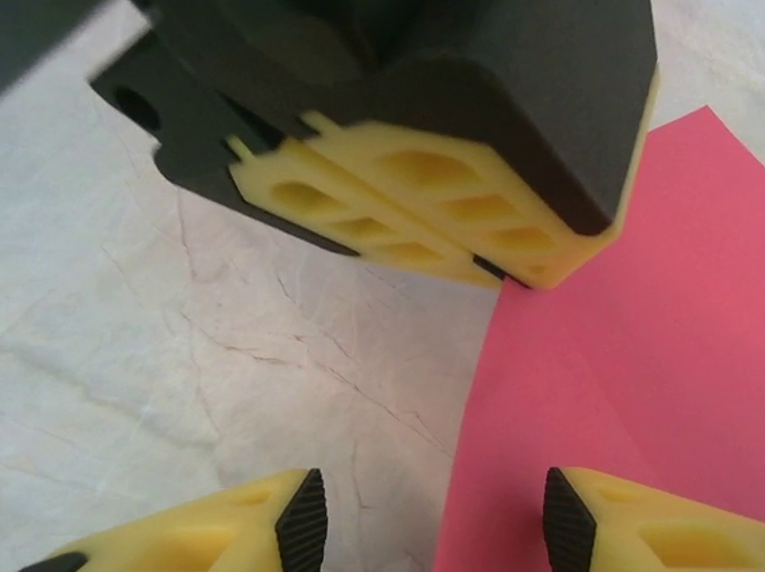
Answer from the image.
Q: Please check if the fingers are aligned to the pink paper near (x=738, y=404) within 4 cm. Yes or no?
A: No
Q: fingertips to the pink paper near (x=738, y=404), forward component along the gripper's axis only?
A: 4.8 cm
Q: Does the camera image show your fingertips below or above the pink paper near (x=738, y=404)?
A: Below
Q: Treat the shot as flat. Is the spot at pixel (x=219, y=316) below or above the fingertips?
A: Above
